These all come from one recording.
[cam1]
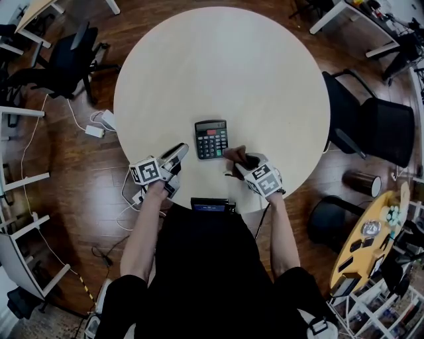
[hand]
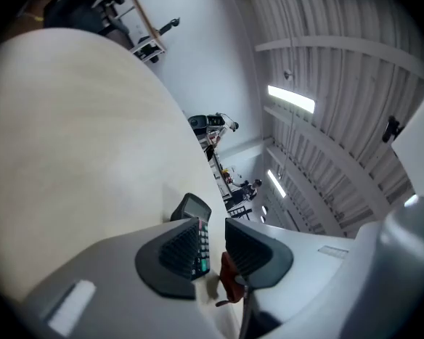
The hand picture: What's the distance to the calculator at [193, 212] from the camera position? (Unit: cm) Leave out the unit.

20

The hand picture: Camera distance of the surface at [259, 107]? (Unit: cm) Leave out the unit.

301

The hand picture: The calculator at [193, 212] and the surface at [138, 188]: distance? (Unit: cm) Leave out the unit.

11

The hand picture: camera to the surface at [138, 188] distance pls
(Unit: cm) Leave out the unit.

14

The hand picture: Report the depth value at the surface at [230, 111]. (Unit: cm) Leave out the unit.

299

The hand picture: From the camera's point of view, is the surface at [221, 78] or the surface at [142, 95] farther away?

surface at [221, 78]

